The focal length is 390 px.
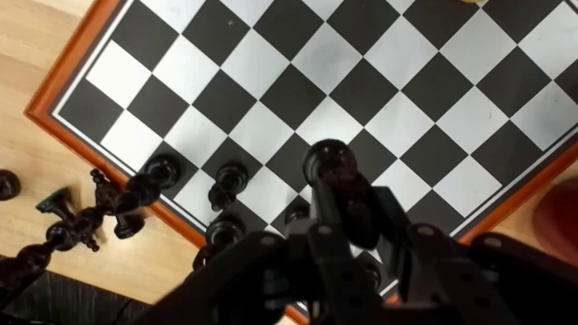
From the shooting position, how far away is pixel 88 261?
39.7 centimetres

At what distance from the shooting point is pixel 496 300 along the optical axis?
0.290ft

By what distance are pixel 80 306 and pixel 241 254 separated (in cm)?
188.8

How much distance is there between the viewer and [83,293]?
1645 millimetres

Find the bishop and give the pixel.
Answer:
[332, 163]

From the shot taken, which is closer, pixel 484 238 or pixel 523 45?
pixel 484 238

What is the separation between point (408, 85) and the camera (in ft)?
1.004

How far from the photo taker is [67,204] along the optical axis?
0.377 m

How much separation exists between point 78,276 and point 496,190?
41.3cm

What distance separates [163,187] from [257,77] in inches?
4.90

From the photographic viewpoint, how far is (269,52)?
1.003 ft

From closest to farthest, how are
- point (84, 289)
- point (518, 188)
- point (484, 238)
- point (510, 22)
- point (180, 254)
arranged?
point (484, 238) < point (510, 22) < point (518, 188) < point (180, 254) < point (84, 289)

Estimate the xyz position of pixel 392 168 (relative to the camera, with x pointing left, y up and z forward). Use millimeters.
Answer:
(-86, -5, 326)

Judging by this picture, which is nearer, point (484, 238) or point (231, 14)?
point (484, 238)

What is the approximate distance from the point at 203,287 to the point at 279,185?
0.241m

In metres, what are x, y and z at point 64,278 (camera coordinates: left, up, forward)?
(0.957, -0.494, 1.635)

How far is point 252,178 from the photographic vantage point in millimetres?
337

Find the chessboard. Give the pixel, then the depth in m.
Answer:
[256, 60], 0.308 m

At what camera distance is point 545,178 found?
32.3cm
